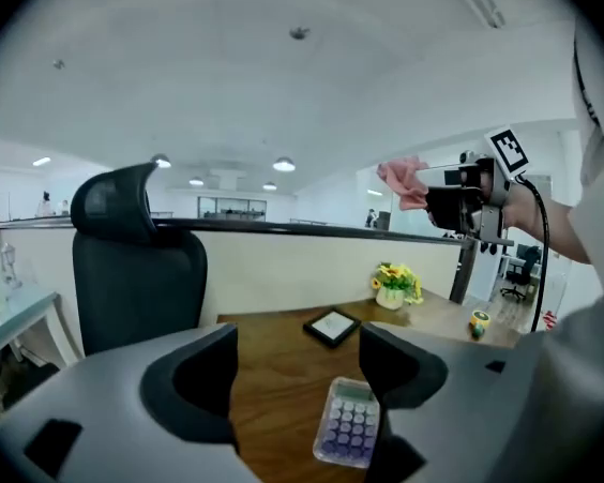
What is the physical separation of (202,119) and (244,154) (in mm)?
1815

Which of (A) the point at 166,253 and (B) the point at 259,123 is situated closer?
(A) the point at 166,253

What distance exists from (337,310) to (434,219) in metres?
0.44

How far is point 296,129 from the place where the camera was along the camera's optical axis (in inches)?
136.52

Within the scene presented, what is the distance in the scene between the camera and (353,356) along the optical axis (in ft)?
1.12

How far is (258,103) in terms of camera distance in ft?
8.69

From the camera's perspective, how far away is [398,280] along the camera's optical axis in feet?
1.81

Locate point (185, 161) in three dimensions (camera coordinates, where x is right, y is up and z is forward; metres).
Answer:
(-3.832, 2.688, 4.359)

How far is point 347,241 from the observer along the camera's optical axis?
56.7 cm

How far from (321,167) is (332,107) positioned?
1.58 m

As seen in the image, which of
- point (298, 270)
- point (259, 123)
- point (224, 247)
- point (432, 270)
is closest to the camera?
point (224, 247)

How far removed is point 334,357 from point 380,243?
46.1 centimetres

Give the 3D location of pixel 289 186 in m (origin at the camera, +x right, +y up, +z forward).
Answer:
(-0.454, 2.035, 5.826)

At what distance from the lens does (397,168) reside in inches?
7.39

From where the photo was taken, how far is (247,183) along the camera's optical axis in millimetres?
5669

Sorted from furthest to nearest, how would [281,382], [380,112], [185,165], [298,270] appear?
[185,165] → [380,112] → [298,270] → [281,382]

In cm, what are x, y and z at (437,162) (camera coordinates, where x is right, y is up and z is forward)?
(281.4, 166.6, 259.6)

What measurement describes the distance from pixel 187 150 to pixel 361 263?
5.68 m

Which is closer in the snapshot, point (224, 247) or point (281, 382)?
point (281, 382)

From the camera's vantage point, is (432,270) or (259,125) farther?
(259,125)

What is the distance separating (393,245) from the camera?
25.54 inches

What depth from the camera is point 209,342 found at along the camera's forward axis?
73mm

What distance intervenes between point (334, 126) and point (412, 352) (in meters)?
4.16
